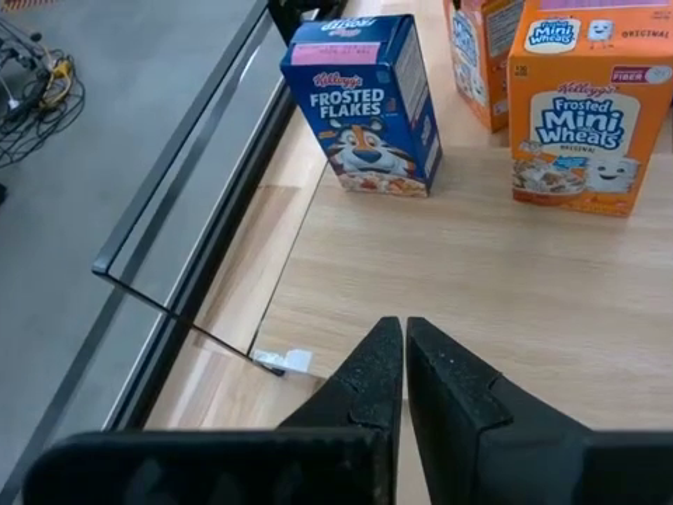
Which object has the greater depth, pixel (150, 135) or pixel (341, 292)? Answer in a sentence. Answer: In this photo, of pixel (150, 135) and pixel (341, 292), the more distant one is pixel (150, 135).
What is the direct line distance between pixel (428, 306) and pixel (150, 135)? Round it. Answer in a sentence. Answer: Measured point to point, pixel (428, 306) and pixel (150, 135) are 2.1m apart.
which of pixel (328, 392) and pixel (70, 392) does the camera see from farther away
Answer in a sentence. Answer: Between pixel (328, 392) and pixel (70, 392), the more distant from the lens is pixel (70, 392).
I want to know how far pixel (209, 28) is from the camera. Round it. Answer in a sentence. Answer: The camera sees pixel (209, 28) at a depth of 2.4m.
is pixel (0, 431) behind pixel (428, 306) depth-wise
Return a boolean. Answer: True
